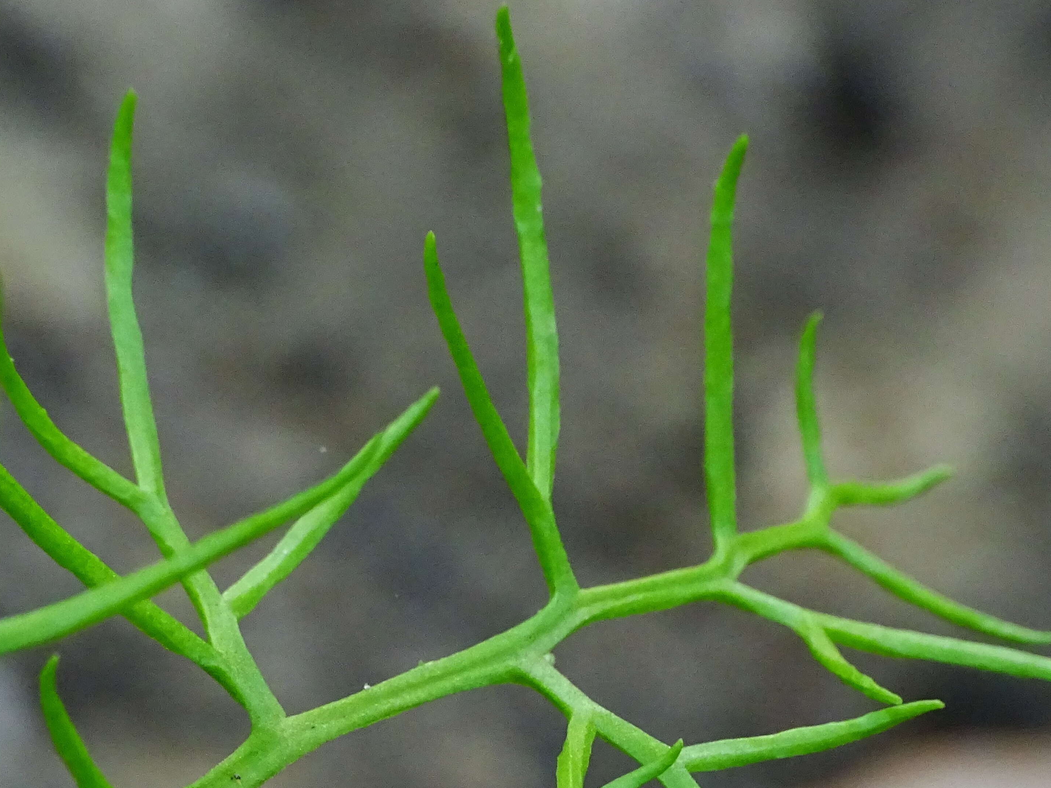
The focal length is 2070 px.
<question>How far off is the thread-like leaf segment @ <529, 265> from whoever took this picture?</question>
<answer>Its depth is about 4.6 cm.</answer>
